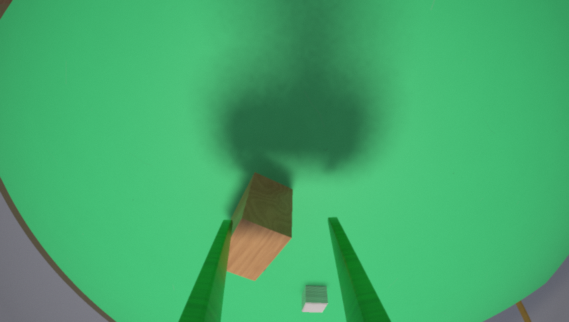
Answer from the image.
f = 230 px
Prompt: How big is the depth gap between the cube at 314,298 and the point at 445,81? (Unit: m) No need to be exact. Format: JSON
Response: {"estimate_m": 0.11}

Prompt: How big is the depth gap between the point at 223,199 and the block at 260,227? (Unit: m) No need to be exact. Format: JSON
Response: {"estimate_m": 0.06}

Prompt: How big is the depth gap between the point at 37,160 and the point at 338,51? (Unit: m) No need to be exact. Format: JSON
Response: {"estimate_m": 0.06}

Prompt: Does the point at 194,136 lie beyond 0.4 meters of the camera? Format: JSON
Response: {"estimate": false}

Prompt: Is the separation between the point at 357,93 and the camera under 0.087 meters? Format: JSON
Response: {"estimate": false}

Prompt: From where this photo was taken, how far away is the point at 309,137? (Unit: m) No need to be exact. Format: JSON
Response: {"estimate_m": 0.18}

